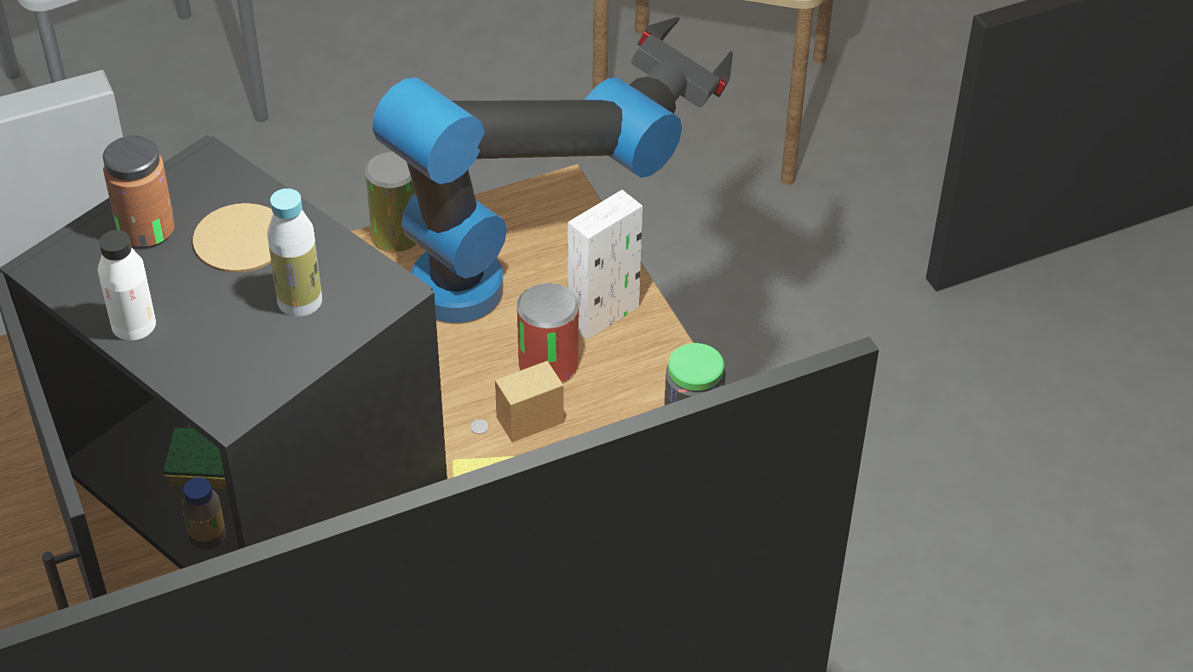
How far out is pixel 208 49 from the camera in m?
4.276

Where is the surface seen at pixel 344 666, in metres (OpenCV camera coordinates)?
(-0.253, 0.332, 2.069)

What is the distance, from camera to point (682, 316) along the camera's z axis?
3.772m

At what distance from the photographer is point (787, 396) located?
6.787 feet

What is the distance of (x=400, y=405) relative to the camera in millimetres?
2225

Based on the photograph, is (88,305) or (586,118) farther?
(586,118)

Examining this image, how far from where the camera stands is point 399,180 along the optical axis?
8.467 ft

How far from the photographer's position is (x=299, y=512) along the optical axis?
2.180 meters

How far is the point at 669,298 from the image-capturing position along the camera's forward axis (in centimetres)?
380.4

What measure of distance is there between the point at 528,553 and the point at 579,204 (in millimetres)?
773

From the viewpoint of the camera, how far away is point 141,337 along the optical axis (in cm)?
211.2

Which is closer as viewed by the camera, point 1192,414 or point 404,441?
point 404,441

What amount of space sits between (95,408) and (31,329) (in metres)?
0.182

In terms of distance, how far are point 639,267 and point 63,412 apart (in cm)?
71.3

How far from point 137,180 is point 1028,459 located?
1.910 m

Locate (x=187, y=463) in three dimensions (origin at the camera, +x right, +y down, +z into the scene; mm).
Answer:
(-473, 147, 2374)

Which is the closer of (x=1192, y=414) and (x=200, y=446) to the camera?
(x=200, y=446)
